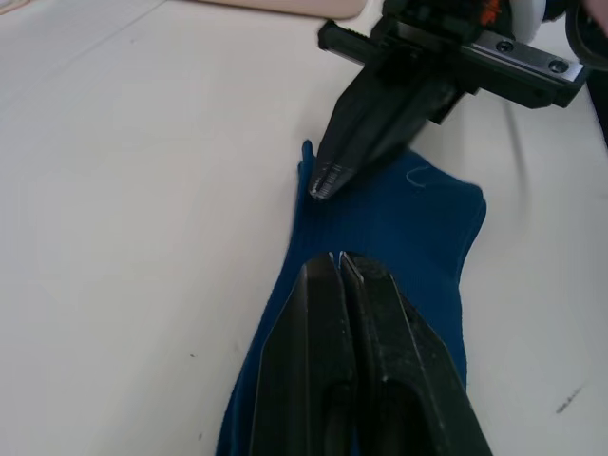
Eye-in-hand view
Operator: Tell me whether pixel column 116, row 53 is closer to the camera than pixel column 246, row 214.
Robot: Nope.
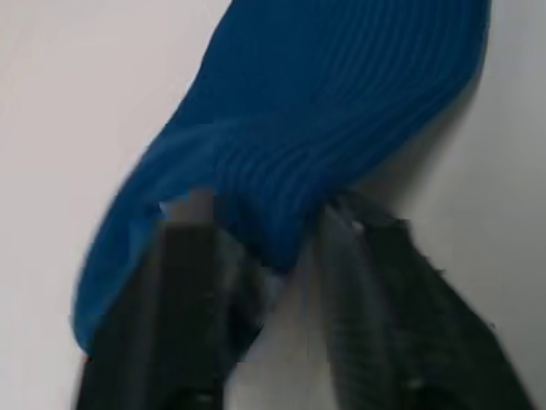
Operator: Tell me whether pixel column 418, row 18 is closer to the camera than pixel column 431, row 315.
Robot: Nope.
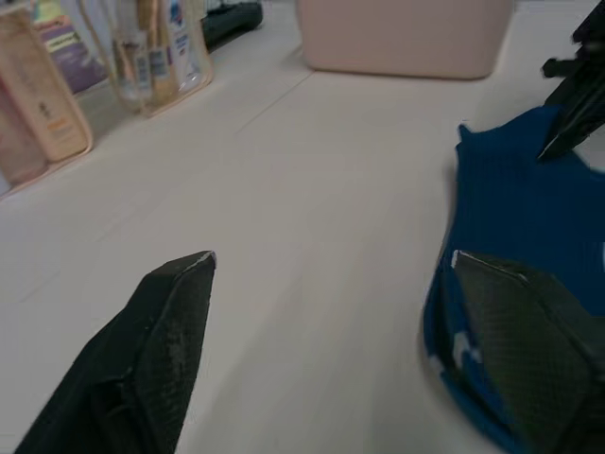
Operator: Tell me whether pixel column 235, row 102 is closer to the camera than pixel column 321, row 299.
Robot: Nope.
